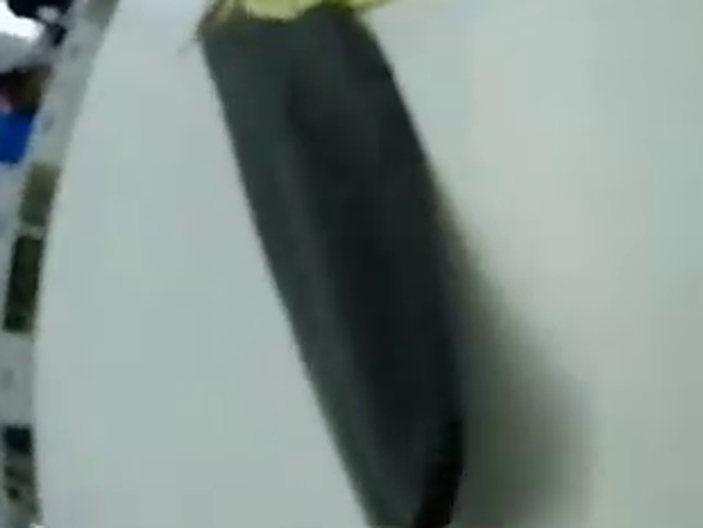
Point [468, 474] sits 0.164 meters from the camera.
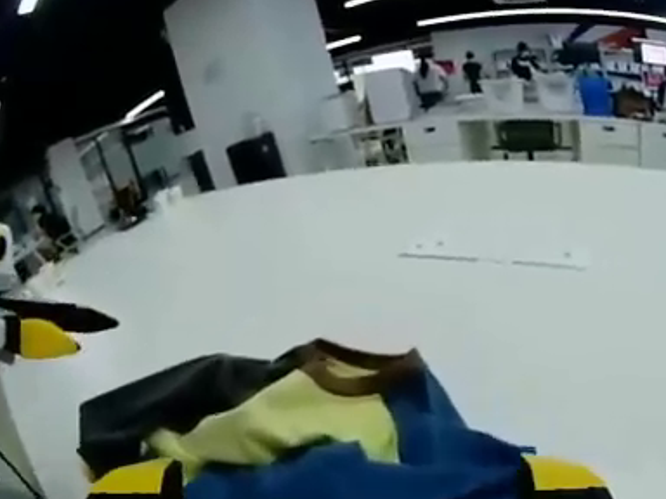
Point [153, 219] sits 1.551 meters from the camera.
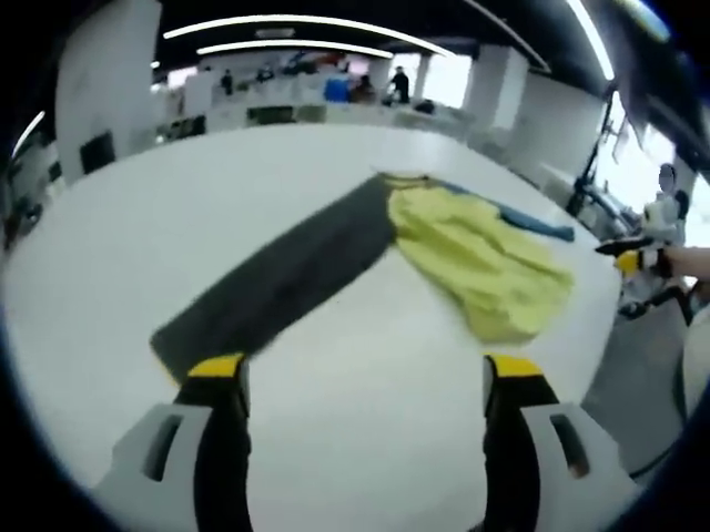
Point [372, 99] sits 2.140 meters from the camera.
